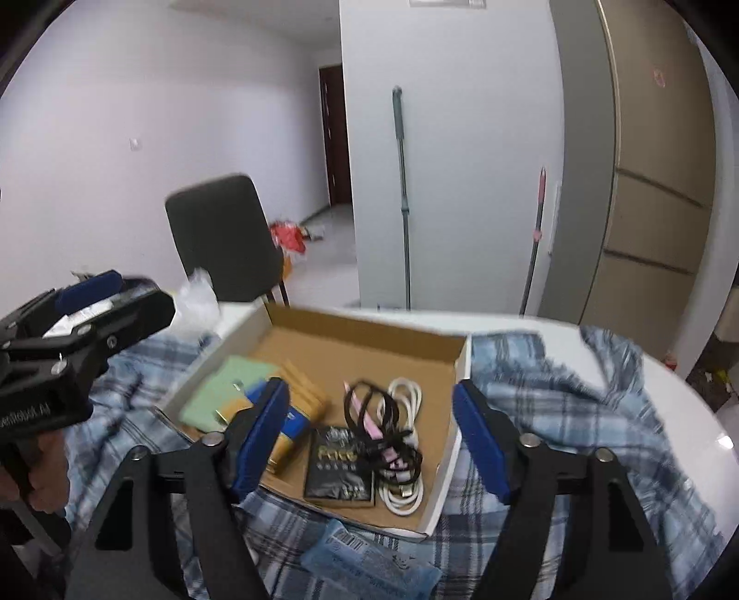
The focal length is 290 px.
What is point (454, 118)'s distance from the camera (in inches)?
36.81

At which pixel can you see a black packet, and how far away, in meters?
[340, 466], 0.178 meters

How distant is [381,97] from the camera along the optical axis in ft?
3.136

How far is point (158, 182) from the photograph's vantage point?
1.321 metres

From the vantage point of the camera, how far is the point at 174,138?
1330 mm

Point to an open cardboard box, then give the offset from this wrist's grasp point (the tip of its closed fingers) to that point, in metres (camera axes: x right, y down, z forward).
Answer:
(370, 333), offset (0.001, -0.011, 0.166)

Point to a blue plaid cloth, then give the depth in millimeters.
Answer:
(554, 369), 256 millimeters

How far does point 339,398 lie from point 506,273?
1.224m

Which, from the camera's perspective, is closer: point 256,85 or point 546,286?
point 546,286

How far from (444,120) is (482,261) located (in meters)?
0.664

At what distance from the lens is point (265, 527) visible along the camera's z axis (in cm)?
15.2

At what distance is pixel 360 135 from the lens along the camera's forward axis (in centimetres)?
107.5

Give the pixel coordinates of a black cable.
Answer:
(384, 429)

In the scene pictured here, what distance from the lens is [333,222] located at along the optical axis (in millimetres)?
3345

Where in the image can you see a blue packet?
[370,563]

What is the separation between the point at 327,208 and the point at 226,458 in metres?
4.186

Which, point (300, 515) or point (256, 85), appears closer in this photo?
point (300, 515)

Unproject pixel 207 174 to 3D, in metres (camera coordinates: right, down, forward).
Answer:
(-1.224, -1.021, 1.743)

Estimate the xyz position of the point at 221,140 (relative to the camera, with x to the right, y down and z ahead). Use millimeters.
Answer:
(-1185, -1358, 1770)

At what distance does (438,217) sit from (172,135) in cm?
180.9

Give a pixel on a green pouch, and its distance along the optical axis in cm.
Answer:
(231, 388), 23.4 cm

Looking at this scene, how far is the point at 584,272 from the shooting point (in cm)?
77.1

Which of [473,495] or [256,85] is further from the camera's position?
[256,85]
